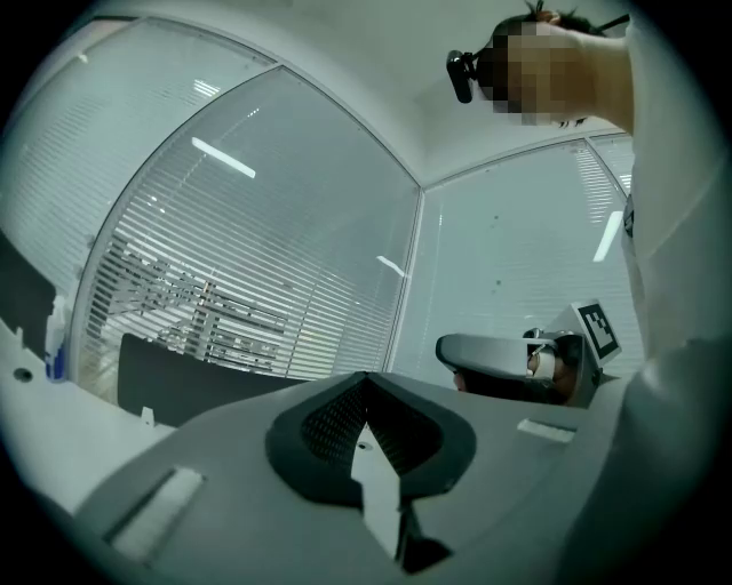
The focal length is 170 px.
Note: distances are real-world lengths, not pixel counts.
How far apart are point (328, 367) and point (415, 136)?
191.9cm

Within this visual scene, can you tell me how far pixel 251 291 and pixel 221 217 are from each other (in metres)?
0.255

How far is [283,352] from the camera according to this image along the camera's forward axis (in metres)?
0.548

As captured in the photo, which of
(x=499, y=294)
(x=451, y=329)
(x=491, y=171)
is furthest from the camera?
(x=491, y=171)

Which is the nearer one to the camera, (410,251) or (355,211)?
(355,211)

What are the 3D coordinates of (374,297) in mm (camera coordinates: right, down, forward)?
(40, 36, 841)

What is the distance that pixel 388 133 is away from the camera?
3.199ft

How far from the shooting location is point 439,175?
1.088 meters

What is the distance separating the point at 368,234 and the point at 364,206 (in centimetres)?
14.9

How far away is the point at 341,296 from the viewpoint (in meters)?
0.715

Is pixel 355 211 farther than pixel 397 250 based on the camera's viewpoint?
No

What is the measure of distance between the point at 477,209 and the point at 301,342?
109.7cm

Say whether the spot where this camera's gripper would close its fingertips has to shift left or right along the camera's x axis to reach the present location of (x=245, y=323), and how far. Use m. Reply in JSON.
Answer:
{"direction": "left", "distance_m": 0.387}

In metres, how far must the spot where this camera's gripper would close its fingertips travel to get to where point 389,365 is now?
0.832

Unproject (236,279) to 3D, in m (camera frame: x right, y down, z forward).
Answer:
(-0.400, -0.033, 0.457)

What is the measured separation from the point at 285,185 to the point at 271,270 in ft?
1.074

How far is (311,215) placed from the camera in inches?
24.76

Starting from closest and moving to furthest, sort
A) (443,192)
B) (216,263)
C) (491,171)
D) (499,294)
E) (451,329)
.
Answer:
(216,263) < (499,294) < (451,329) < (491,171) < (443,192)

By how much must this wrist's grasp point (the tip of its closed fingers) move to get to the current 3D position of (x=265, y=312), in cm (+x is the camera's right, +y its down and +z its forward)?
(-33.8, 2.0, 40.8)

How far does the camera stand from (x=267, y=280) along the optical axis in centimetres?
52.2

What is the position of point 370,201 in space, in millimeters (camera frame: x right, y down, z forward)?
(19, -462, 838)

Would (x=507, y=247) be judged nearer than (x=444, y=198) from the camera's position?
Yes

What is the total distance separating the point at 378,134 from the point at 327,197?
674 millimetres

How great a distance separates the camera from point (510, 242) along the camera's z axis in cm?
63.4

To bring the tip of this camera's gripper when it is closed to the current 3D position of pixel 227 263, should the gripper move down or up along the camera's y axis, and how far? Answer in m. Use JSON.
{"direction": "up", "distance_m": 0.135}

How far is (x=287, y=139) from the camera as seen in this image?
0.541 meters

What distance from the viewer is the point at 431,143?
1328 millimetres
